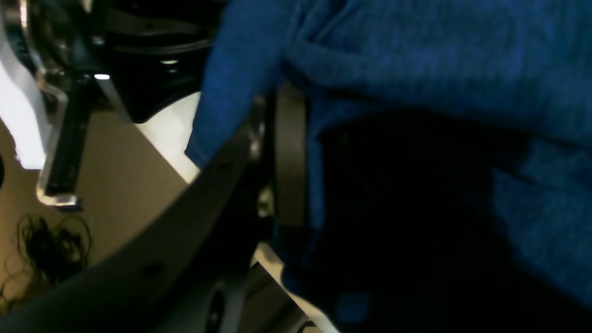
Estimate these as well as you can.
- the spot at pixel column 301, row 162 distance from viewpoint: 9 cm.
- camera-to-spot at pixel column 213, row 0 distance: 18 cm.
- far object the spot at pixel column 190, row 251 vs the spot at pixel column 170, row 146: The spot at pixel column 170, row 146.
